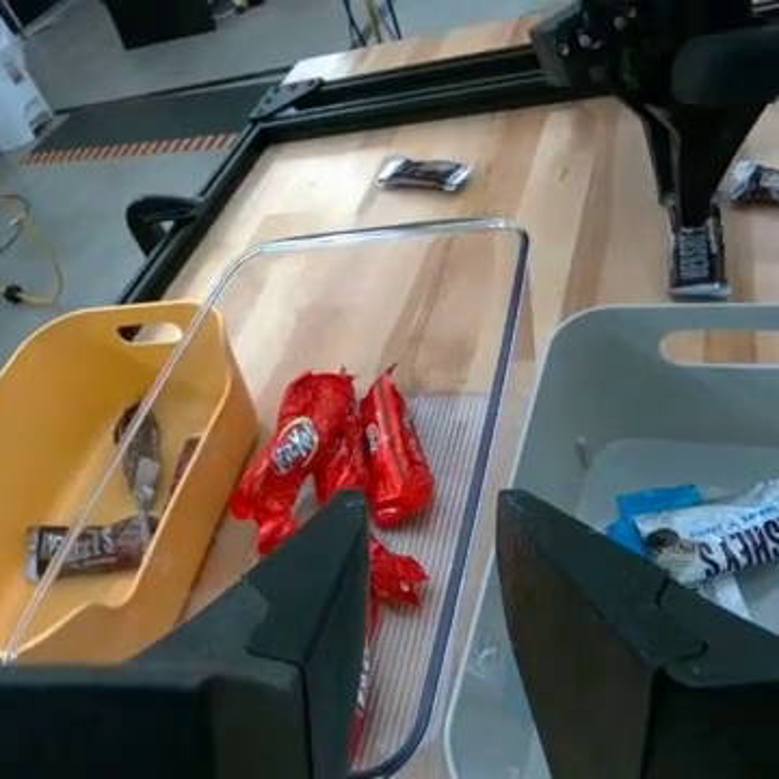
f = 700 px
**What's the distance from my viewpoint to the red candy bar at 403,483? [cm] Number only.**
33.5

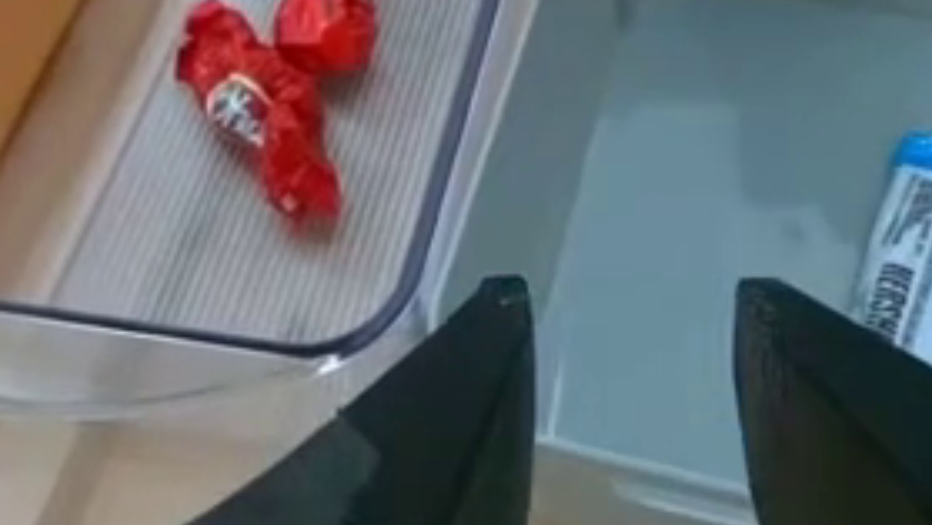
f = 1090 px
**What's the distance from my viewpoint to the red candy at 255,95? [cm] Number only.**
31.4

